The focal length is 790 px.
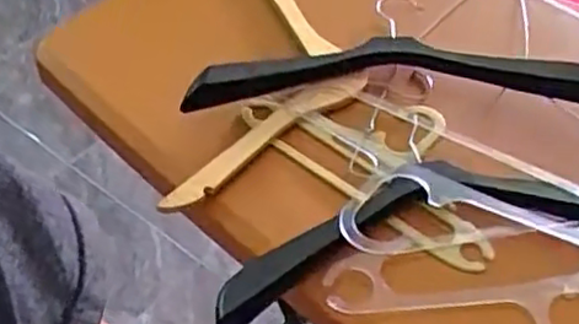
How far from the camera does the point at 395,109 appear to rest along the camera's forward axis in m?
0.774

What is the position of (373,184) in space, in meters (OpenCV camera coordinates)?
(0.076, 0.021, 0.708)

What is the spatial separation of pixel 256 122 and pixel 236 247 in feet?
0.482

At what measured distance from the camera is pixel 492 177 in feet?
2.326

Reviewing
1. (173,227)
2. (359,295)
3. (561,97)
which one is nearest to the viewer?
(359,295)

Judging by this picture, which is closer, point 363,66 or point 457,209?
point 457,209

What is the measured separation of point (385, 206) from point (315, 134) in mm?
115

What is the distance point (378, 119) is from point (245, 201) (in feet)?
0.524

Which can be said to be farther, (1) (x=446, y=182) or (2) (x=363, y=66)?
(2) (x=363, y=66)

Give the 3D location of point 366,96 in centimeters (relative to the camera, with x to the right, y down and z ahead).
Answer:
(7.8, -6.6, 79.2)

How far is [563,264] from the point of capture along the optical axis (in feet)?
2.183

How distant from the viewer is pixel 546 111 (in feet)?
2.552

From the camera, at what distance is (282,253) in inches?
26.72

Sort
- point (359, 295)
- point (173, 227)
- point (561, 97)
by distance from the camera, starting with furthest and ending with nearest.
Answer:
1. point (173, 227)
2. point (561, 97)
3. point (359, 295)

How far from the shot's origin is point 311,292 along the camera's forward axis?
2.167 ft

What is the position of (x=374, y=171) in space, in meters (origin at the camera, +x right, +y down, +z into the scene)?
(0.079, 0.009, 0.728)

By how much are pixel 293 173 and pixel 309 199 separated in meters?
0.036

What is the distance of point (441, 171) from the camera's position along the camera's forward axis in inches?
27.79

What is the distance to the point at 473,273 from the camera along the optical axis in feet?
2.218

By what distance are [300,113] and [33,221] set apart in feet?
1.687

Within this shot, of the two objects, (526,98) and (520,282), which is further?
(526,98)

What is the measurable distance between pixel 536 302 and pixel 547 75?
0.242 metres

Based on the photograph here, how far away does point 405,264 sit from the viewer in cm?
68.1
